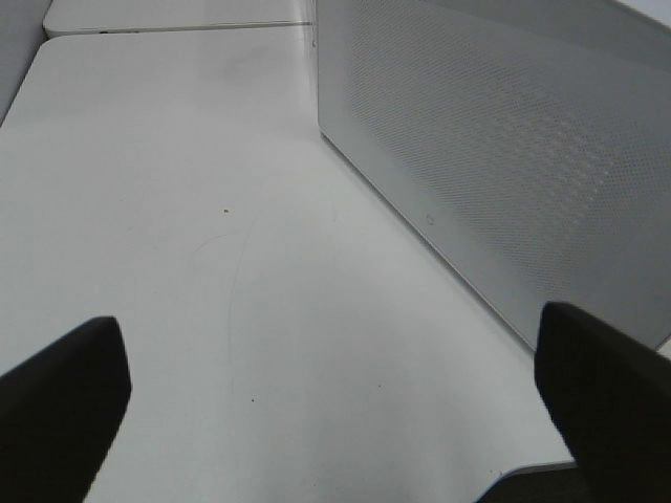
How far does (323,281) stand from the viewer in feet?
1.405

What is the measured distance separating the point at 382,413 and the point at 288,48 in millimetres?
477

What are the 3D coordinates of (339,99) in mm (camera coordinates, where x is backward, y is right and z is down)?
(-472, 5, -118)

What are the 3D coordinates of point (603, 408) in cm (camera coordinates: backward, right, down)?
(-9.7, 5.0, 3.3)

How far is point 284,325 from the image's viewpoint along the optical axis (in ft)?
1.318

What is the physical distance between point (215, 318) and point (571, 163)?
0.903ft

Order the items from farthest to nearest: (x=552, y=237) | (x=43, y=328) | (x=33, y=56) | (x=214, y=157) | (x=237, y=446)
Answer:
(x=33, y=56)
(x=214, y=157)
(x=43, y=328)
(x=237, y=446)
(x=552, y=237)

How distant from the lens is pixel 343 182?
1.652ft

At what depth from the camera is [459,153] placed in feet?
1.159

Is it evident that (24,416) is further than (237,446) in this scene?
No

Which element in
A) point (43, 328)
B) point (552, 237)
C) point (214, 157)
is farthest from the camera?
point (214, 157)

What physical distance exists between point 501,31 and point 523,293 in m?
0.175

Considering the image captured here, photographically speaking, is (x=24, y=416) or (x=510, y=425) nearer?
(x=24, y=416)

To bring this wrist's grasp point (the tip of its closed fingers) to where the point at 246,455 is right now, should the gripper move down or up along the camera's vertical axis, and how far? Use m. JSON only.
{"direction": "down", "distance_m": 0.116}

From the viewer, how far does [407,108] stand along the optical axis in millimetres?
384

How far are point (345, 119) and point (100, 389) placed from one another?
0.399 meters

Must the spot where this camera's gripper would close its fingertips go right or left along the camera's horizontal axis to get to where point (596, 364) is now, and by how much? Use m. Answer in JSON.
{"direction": "right", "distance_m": 0.049}

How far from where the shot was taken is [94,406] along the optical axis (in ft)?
0.347

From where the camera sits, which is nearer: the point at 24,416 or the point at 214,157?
the point at 24,416

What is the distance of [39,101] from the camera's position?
1.943 ft

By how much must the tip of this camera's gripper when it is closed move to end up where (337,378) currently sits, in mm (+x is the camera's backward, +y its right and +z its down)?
(-252, 3, 76)

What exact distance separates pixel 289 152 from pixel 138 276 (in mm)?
194

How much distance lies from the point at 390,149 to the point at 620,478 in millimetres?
355

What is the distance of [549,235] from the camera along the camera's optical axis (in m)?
0.311

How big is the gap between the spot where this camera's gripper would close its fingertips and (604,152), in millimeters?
201

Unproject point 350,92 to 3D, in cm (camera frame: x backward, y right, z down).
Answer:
(-44.8, 1.5, -11.8)

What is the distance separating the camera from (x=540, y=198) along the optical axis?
1.001 ft
